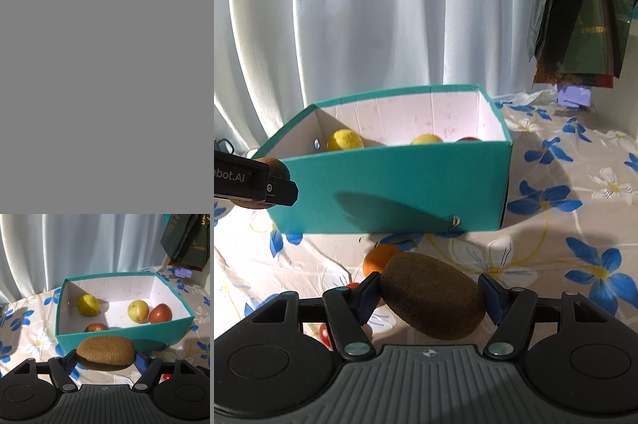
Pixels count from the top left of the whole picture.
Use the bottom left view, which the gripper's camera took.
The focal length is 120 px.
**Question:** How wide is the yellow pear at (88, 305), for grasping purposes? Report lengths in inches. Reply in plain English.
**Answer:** From the image, the width of the yellow pear at (88, 305) is estimated at 2.4 in.

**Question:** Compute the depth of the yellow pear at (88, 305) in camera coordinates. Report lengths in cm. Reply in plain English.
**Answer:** The camera is separated from the yellow pear at (88, 305) by 33.3 cm.

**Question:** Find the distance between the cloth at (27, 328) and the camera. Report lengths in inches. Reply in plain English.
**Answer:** The z-distance from the camera to the cloth at (27, 328) is 13.2 in.

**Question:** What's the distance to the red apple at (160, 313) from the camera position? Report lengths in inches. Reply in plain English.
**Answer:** The z-distance from the camera to the red apple at (160, 313) is 11.6 in.

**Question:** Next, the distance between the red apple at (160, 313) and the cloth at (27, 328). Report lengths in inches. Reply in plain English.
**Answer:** A straight line from the red apple at (160, 313) to the cloth at (27, 328) would be 15.5 in long.

